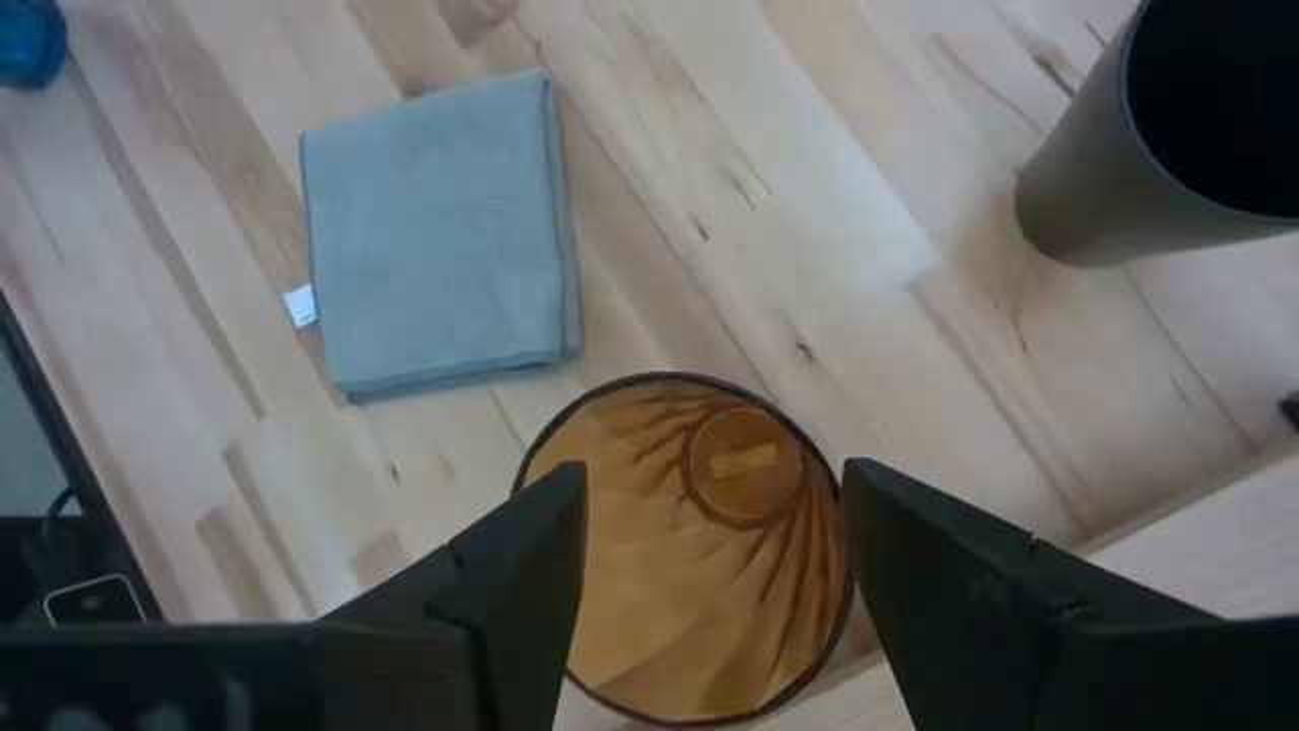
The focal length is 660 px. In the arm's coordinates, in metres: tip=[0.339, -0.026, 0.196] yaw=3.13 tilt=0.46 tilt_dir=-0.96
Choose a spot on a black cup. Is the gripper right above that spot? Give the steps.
Black cup: pixel (1161, 173)
Going straight down, the gripper lands at: (797, 411)
Error right in the picture ~ 0.096 m
Error up in the picture ~ 0.067 m
Picture right, in the arm's axes = (cos(yaw), sin(yaw)) = (cos(3.13), sin(3.13)) = (-1.000, 0.012)
Picture up, in the arm's axes = (-sin(yaw), cos(yaw)) = (-0.012, -1.000)
Move = error right * picture right + error up * picture up = 0.096 * (-1.000, 0.012) + 0.067 * (-0.012, -1.000) = (-0.097, -0.066) m
Target = tip + move = (0.339, -0.026) + (-0.097, -0.066) = (0.242, -0.092) m
Distance to move = sqrt((-0.097)**2 + (-0.066)**2) = 0.117 m
Lined up (within 0.02 m)? 0.117 >= 0.02, so no
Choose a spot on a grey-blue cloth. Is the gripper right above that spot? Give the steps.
Grey-blue cloth: pixel (443, 262)
Going straight down, the gripper lands at: (797, 411)
Error right in the picture ~ -0.179 m
Error up in the picture ~ 0.076 m
Picture right, in the arm's axes = (cos(yaw), sin(yaw)) = (cos(3.13), sin(3.13)) = (-1.000, 0.012)
Picture up, in the arm's axes = (-sin(yaw), cos(yaw)) = (-0.012, -1.000)
Move = error right * picture right + error up * picture up = -0.179 * (-1.000, 0.012) + 0.076 * (-0.012, -1.000) = (0.178, -0.078) m
Target = tip + move = (0.339, -0.026) + (0.178, -0.078) = (0.517, -0.104) m
Distance to move = sqrt(0.178**2 + (-0.078)**2) = 0.194 m
Lined up (within 0.02 m)? 0.194 >= 0.02, so no
